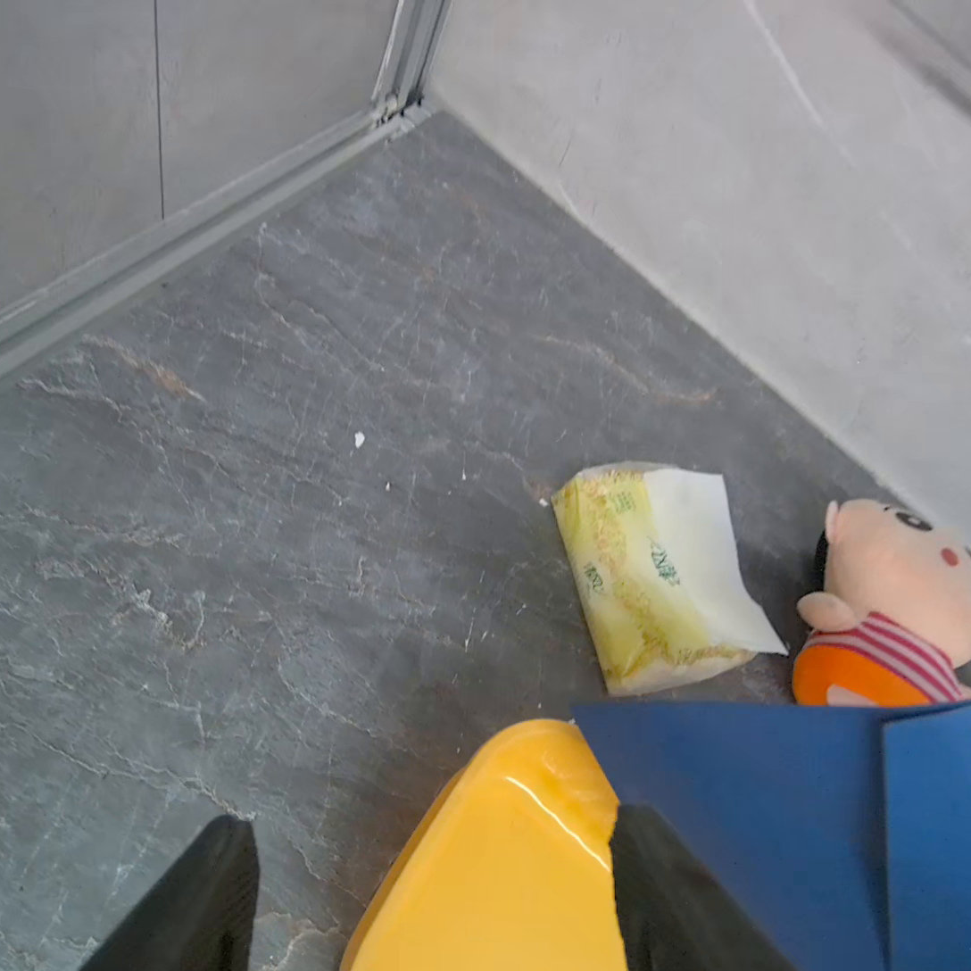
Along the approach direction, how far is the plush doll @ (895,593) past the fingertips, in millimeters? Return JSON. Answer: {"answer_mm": 261}
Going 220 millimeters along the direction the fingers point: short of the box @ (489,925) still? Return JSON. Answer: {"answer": false}
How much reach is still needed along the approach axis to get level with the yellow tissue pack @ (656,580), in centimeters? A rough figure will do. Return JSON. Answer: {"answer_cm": 23}
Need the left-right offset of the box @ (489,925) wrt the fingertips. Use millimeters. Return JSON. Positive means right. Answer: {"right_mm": 26}
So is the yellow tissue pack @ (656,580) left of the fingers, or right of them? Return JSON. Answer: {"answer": "right"}
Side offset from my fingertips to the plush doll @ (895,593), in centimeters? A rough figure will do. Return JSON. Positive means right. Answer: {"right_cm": 30}
